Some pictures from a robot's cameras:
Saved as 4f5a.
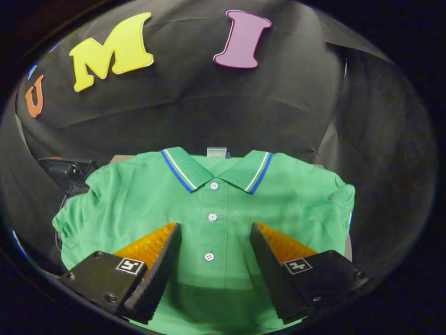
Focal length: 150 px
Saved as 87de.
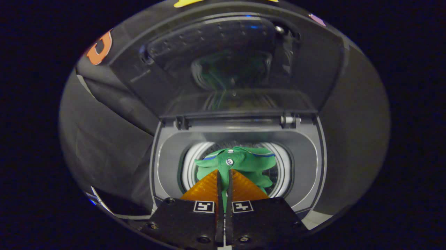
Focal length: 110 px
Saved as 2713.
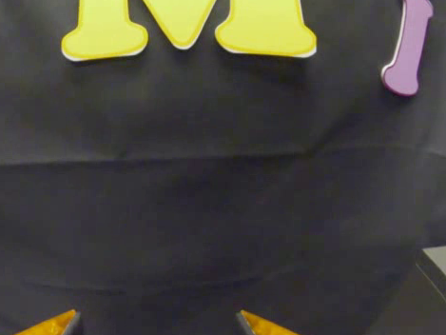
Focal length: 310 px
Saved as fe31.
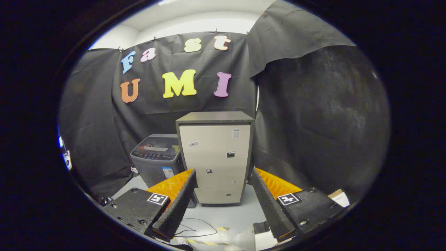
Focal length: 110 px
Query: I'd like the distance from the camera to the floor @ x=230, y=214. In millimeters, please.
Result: 740 mm
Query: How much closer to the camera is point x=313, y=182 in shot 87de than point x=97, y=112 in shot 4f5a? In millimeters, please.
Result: 263 mm
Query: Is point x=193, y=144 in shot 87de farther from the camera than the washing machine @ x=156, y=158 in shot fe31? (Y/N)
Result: N
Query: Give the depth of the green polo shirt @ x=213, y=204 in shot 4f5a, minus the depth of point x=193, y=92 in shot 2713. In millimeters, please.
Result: -259 mm
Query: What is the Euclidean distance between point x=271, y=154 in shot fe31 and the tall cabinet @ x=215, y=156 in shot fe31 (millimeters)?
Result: 601 mm
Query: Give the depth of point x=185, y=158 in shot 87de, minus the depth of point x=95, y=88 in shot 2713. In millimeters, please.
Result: -128 mm
